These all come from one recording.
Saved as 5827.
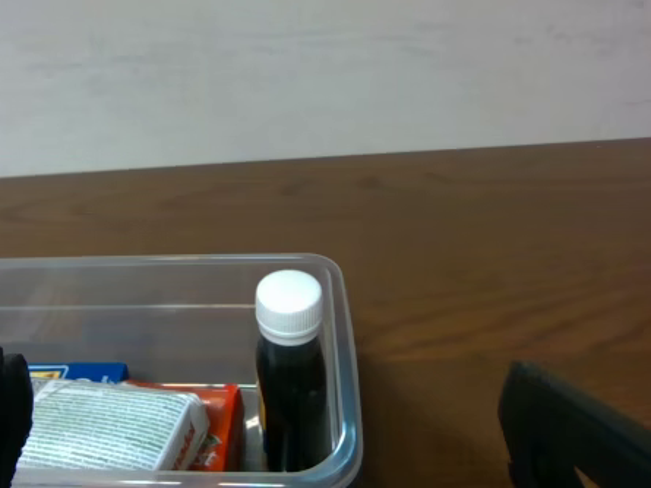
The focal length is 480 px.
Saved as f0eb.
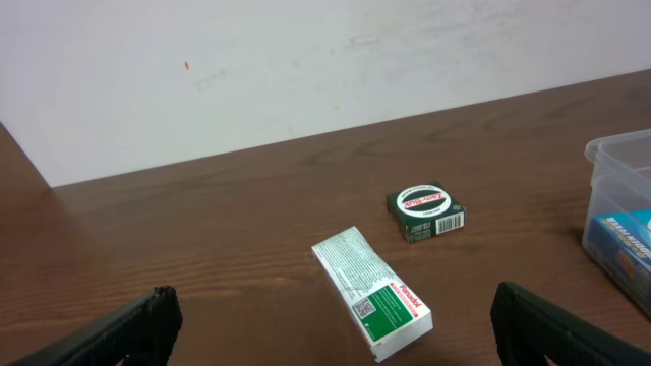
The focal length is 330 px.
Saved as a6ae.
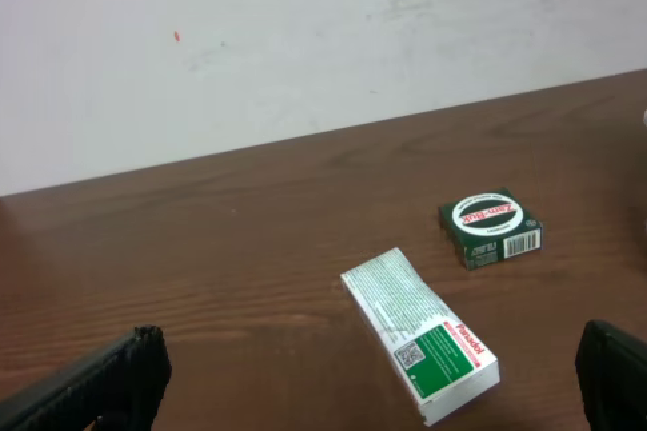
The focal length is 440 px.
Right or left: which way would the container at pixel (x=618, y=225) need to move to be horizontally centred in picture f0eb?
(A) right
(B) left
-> (B) left
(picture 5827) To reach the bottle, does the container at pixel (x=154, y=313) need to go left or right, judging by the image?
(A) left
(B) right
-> (B) right
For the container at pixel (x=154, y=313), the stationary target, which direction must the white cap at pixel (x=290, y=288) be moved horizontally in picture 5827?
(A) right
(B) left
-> (B) left
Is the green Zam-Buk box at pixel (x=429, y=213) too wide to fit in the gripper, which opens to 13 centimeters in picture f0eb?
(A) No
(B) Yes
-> (A) No
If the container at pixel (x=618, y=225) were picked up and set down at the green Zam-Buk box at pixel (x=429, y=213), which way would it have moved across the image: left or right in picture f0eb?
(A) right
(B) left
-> (B) left
